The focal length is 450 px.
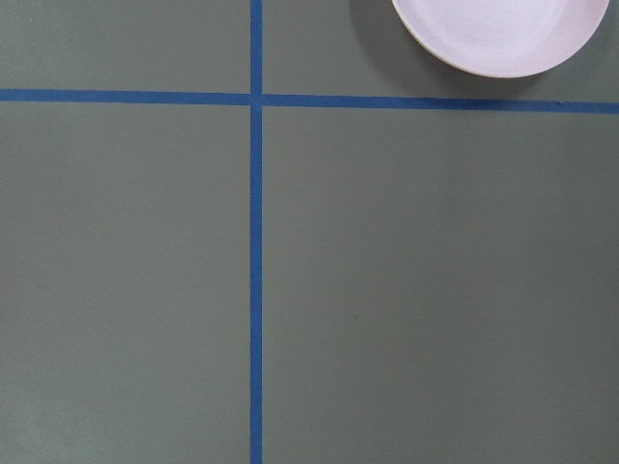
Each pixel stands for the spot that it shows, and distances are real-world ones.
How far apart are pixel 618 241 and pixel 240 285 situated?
1.116 feet

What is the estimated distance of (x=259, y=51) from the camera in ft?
1.248

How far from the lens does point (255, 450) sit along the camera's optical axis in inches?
14.95

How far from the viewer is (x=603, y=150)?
1.320 ft

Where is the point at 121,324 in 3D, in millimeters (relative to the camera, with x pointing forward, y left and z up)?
(372, 156, -75)

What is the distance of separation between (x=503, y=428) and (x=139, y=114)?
16.32 inches

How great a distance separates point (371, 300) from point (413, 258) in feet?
0.168

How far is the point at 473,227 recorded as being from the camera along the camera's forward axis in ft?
1.292

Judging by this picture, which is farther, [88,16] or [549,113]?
[549,113]

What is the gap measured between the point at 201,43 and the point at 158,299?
0.218 meters

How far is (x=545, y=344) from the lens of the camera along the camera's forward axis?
1.308 ft

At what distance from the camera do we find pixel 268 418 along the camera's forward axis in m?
0.380

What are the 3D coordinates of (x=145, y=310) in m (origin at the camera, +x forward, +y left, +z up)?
(0.373, 0.136, -0.064)

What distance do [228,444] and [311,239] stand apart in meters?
0.186

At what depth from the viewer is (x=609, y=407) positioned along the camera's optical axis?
1.321 ft

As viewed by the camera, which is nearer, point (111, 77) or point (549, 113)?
point (111, 77)

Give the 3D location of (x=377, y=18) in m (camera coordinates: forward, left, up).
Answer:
(0.387, -0.059, 0.186)

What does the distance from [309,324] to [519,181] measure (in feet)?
0.734

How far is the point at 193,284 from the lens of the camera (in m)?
0.376

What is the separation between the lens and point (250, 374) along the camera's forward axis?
379 mm
